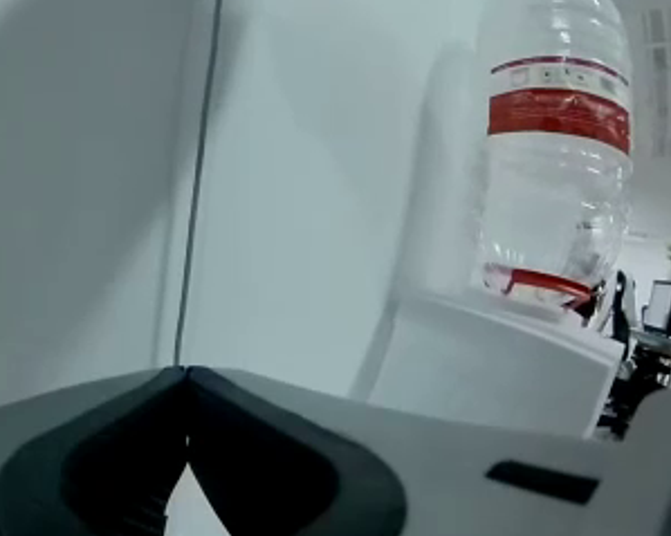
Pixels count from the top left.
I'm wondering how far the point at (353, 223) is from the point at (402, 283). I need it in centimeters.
14.7 cm.
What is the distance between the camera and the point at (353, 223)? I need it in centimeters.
41.9 cm.
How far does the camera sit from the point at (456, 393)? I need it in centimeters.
45.1 cm.
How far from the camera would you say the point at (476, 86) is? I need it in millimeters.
590 mm.
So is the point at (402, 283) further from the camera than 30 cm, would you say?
Yes.
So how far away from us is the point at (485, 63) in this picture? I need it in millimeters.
491 mm.
